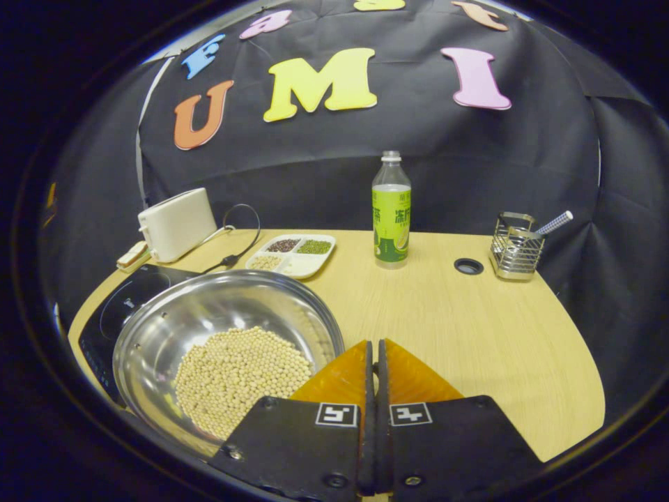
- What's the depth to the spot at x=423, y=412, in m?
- Approximately 0.054 m.
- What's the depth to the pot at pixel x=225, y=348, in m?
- Approximately 0.211 m.
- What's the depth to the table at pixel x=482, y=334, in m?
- Approximately 0.207 m.
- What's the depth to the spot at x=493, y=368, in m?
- Approximately 0.159 m.
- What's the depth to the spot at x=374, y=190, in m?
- Approximately 0.324 m.
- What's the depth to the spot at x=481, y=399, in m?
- Approximately 0.052 m.
